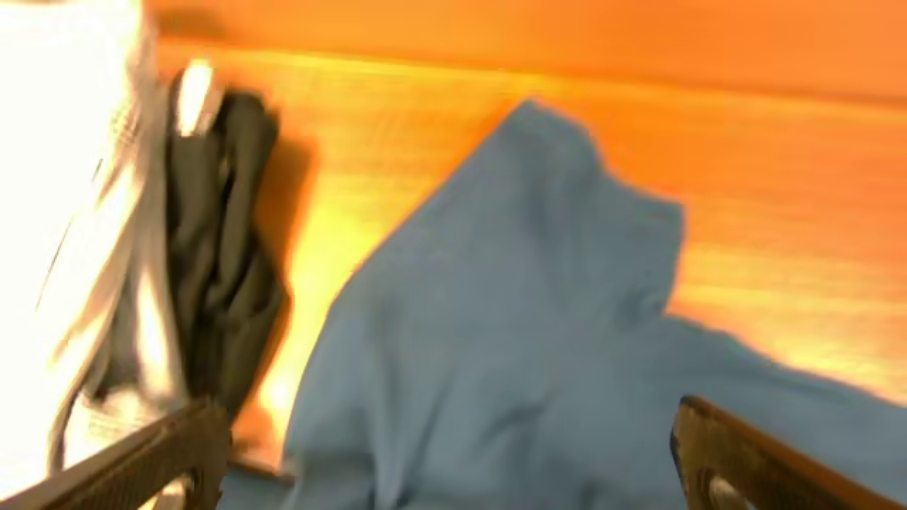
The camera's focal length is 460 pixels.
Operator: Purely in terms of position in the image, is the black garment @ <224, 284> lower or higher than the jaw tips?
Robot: Higher.
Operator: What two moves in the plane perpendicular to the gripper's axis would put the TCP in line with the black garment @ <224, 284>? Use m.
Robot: Left 0.137 metres and down 0.063 metres.
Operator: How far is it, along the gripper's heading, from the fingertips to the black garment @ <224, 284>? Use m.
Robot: 0.167 metres.
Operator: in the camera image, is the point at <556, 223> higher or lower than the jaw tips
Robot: Higher.
